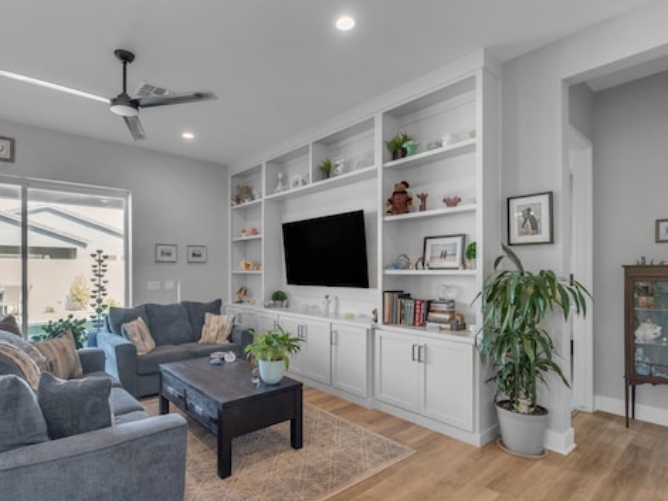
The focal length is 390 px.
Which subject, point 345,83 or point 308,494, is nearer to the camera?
point 308,494

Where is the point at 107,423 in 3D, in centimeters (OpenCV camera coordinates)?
(-104, 79, 168)

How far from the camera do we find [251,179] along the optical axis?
6.11 m

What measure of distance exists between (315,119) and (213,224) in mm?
2419

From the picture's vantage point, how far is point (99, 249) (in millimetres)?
4872

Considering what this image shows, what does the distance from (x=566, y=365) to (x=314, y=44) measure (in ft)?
9.76

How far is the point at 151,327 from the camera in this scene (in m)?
4.31

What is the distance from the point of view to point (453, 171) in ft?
12.0

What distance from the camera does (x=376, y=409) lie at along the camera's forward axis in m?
3.63

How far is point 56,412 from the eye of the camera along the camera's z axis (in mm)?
1577

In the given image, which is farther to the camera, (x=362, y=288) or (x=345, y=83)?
(x=362, y=288)

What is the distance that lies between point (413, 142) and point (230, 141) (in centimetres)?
246

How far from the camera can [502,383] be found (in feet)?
9.60

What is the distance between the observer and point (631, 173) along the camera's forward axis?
144 inches

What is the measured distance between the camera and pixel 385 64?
10.8 feet

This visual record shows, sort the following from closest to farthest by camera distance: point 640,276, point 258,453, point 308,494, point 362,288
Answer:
point 308,494 < point 258,453 < point 640,276 < point 362,288

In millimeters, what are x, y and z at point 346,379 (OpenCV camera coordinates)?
(115, 1291, 3855)

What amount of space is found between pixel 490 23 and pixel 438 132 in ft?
3.43

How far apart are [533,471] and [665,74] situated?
3350 millimetres

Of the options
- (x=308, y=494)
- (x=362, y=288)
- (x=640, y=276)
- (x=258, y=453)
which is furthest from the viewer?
(x=362, y=288)

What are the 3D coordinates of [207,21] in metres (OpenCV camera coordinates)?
(-0.85, -1.52, 2.64)

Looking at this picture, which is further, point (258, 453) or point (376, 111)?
point (376, 111)

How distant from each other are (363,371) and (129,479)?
2407 mm
